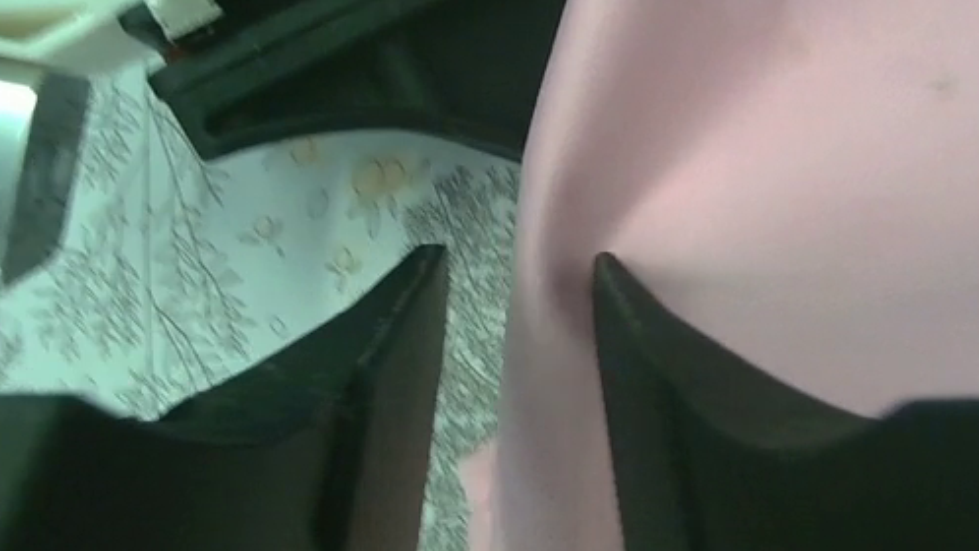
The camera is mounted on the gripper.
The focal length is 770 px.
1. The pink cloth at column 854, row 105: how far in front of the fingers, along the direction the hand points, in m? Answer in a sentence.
Looking down the gripper's axis, the fingertips are behind the pink cloth at column 854, row 105 by 0.040 meters.
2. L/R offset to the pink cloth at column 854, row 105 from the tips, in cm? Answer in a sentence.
The lateral shift required before the jaws line up with the pink cloth at column 854, row 105 is 7.5 centimeters right.
